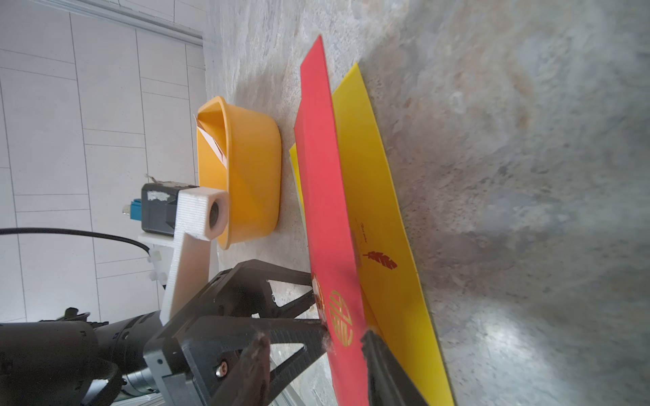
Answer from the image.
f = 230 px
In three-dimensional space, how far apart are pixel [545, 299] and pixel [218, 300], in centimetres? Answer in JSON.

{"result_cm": 19.0}

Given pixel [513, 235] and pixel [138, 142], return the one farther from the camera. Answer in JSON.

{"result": "pixel [138, 142]"}

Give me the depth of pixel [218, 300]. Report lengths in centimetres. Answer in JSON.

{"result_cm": 17.8}

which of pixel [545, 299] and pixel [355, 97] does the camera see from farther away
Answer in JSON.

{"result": "pixel [355, 97]"}

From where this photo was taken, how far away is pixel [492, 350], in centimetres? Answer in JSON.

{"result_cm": 10.3}

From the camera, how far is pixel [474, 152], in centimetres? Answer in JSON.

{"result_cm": 10.4}

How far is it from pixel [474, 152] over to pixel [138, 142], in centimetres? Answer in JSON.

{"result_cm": 83.8}

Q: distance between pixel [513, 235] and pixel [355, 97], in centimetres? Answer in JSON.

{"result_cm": 12.2}

